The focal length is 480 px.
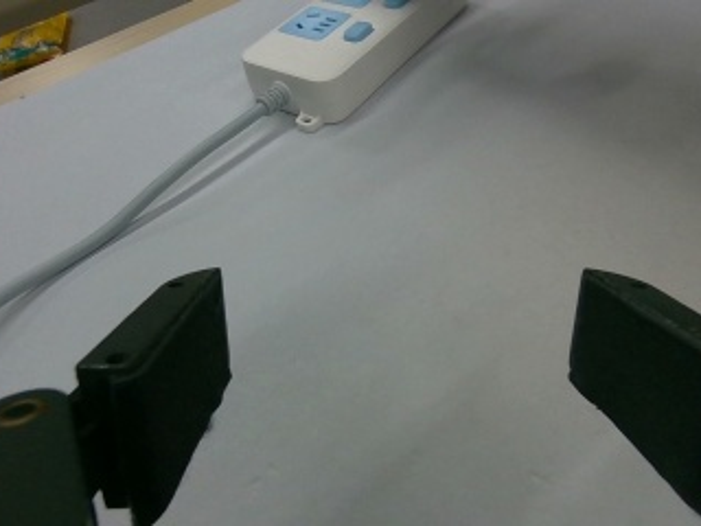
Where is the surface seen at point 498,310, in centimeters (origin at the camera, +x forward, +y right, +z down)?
(18.1, 5.7, 1.8)

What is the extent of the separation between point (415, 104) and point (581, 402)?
0.182m

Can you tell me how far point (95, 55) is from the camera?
1.277ft

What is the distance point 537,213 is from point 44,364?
21.7 cm

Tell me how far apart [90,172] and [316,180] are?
0.135 metres

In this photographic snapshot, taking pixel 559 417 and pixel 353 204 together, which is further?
pixel 353 204

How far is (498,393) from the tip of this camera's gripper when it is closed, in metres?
0.071

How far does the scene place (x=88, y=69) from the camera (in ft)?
1.158

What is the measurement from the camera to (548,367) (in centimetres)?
16.4

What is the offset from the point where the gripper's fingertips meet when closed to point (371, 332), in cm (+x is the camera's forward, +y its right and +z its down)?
(7.0, -0.4, 1.9)

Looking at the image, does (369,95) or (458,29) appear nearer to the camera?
(369,95)

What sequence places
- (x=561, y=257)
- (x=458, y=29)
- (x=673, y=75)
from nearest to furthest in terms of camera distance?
(x=561, y=257)
(x=673, y=75)
(x=458, y=29)

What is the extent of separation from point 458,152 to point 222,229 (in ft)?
0.404

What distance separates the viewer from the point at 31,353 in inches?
7.88

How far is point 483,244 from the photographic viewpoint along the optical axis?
0.201 m

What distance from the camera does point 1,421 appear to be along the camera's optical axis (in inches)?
2.58

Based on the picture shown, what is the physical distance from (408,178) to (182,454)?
177 mm

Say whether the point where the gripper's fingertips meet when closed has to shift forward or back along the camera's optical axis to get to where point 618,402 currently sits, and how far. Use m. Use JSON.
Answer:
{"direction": "back", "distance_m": 0.030}

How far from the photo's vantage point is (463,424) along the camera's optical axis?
6.17 inches

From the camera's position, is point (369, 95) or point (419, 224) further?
point (369, 95)

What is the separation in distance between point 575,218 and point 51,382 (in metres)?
0.226

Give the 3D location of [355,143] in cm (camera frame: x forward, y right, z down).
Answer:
(25.5, 0.3, -6.4)

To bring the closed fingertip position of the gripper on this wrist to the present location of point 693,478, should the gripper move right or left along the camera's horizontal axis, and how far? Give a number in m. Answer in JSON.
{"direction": "right", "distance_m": 0.039}

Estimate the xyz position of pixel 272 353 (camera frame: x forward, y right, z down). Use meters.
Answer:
(0.183, -0.030, 0.035)

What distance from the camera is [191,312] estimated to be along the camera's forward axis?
8.5cm

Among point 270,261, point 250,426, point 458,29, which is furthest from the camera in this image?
point 458,29

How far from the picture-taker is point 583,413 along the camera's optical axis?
15.3cm
